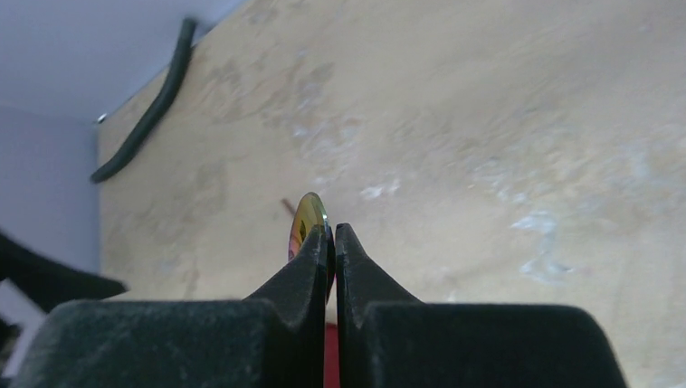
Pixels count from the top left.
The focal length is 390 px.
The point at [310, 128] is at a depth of 47.1 cm.
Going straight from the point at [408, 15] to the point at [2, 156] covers 77.2 cm.
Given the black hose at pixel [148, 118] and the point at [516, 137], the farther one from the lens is the black hose at pixel [148, 118].
